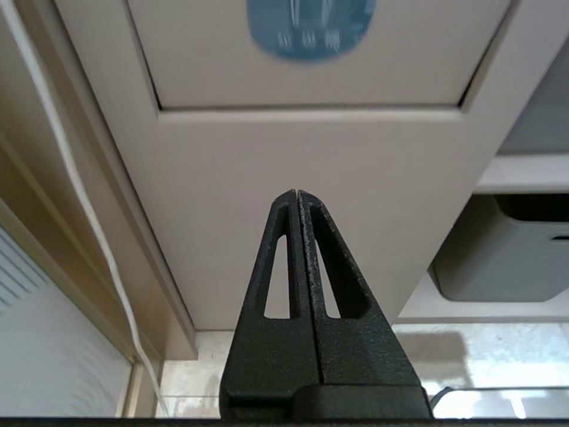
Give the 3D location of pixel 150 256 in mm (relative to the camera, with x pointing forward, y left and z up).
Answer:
(484, 175, -56)

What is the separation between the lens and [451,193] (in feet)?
1.49

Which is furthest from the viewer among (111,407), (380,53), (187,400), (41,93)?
(187,400)

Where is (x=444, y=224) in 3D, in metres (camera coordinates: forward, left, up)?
(0.501, -0.203, -0.014)

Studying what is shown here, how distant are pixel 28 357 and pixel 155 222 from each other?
0.20 metres

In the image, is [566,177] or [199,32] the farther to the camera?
[566,177]

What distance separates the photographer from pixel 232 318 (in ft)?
2.40

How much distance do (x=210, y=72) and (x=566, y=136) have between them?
422mm

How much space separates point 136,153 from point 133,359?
412 mm

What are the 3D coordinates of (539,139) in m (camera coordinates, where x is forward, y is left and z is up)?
(0.473, -0.302, 0.088)

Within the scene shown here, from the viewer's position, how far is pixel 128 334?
0.58 metres

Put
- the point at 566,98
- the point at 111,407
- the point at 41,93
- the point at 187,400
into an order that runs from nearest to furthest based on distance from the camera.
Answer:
the point at 41,93 < the point at 566,98 < the point at 111,407 < the point at 187,400

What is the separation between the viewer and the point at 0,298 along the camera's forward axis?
0.32 meters

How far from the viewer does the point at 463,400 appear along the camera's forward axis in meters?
0.50

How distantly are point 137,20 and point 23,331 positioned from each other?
306 millimetres

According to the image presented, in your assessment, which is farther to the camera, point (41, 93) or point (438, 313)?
point (438, 313)

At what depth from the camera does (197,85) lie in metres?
0.34

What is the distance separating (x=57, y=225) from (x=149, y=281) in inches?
6.35

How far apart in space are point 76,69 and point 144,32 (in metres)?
0.06

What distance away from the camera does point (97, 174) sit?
35.8 centimetres

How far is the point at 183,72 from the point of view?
330 mm

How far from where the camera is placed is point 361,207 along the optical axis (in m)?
0.47

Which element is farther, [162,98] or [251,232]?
[251,232]
